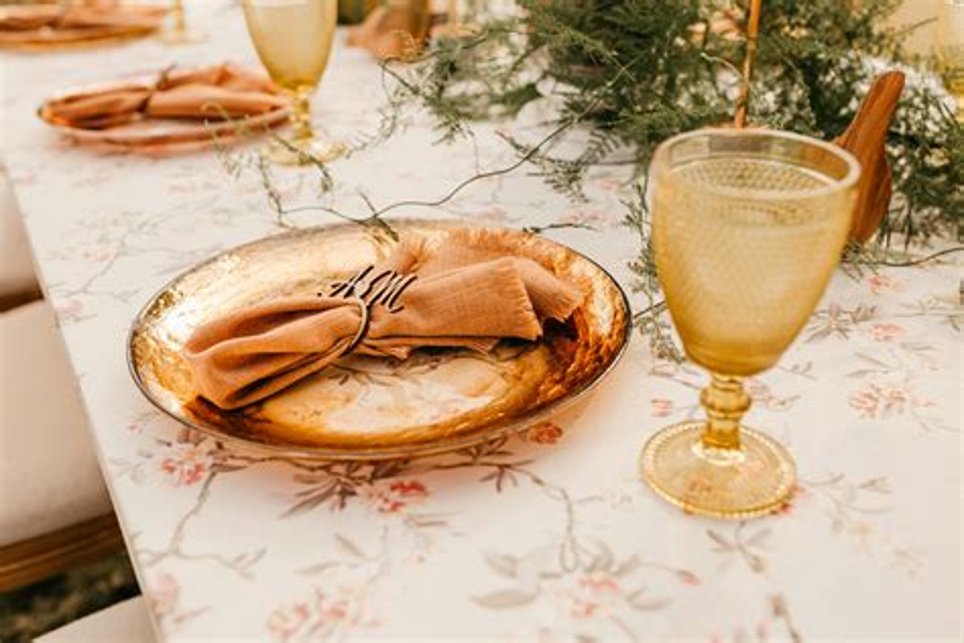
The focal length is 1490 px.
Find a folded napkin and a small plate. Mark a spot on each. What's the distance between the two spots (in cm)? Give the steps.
Folded napkin: pixel (419, 318), depth ≈ 78.4 cm
Small plate: pixel (377, 383), depth ≈ 78.0 cm
Offset across the image ≈ 4.1 cm
Depth offset = 78.4 - 78.0 = 0.4 cm
Distance = √(offset across the image² + depth offset²) = √(4.1² + 0.4²) = 4.1 cm
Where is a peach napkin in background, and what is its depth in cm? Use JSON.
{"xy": [171, 98], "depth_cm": 122.6}
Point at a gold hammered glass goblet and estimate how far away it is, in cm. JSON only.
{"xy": [739, 296], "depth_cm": 66.0}
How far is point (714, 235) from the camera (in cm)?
65.2
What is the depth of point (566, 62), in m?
1.166
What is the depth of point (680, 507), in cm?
69.6
